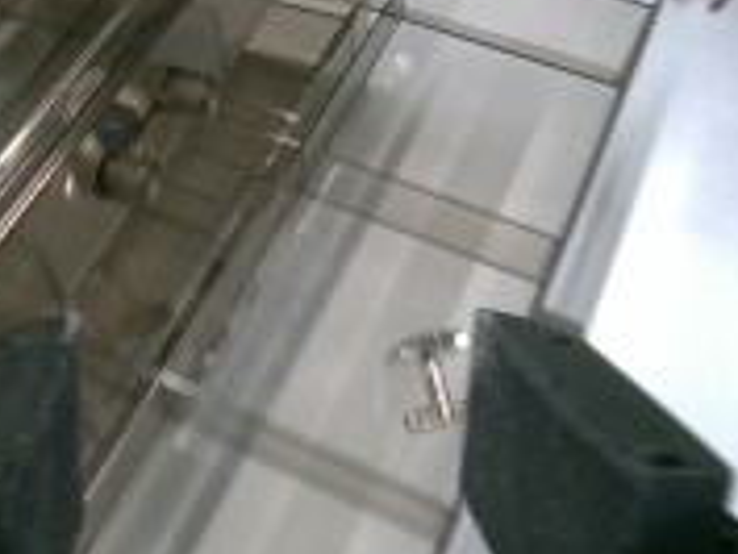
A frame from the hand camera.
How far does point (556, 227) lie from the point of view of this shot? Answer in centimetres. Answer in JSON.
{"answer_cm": 28.1}
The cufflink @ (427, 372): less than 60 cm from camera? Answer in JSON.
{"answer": true}
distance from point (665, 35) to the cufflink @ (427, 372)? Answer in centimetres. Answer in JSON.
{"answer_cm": 15.3}
